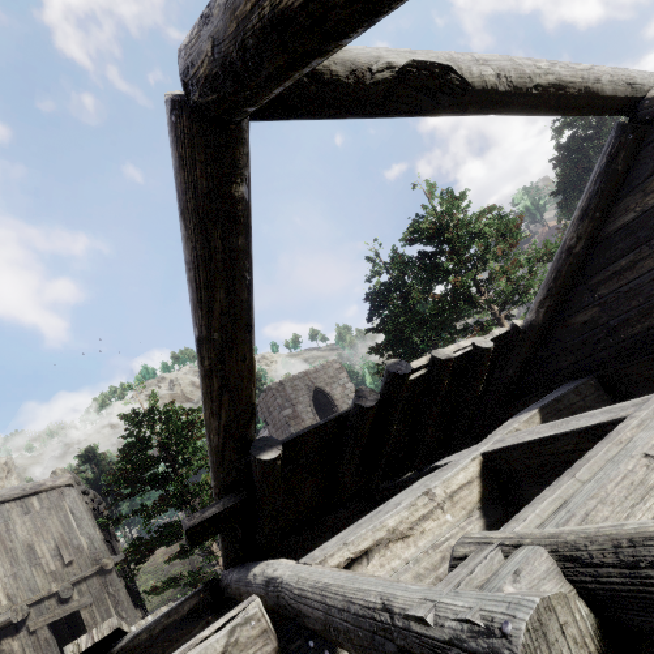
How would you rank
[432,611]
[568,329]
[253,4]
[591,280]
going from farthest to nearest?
[568,329]
[591,280]
[253,4]
[432,611]

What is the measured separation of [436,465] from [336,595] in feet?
8.83

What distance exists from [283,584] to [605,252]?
17.0 feet

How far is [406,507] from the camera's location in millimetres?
3454

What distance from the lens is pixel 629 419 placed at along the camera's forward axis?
2.49 metres

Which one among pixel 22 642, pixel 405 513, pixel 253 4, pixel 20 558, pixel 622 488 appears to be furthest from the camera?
pixel 20 558

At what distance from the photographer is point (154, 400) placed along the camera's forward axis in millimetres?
16224

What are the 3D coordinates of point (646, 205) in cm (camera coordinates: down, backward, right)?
(-135, -470, 361)

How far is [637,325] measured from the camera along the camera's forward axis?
4950 millimetres

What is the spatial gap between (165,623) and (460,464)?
3673mm

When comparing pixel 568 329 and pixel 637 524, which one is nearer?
pixel 637 524

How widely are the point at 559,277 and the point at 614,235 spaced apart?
2.48 ft

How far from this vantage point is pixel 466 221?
1252 centimetres

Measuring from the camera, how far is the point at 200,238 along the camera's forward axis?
2.79m

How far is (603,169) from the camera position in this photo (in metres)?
4.88

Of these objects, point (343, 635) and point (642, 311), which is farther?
point (642, 311)

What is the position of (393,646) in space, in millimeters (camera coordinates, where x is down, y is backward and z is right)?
(1288, -1588, 268)

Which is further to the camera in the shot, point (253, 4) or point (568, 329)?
point (568, 329)

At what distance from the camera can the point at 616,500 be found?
1682mm

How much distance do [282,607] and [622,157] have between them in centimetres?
570

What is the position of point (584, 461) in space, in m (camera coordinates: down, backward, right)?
(0.74, -2.18, 1.40)

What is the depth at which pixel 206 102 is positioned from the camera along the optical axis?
2277mm

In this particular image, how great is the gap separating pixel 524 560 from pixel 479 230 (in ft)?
42.7
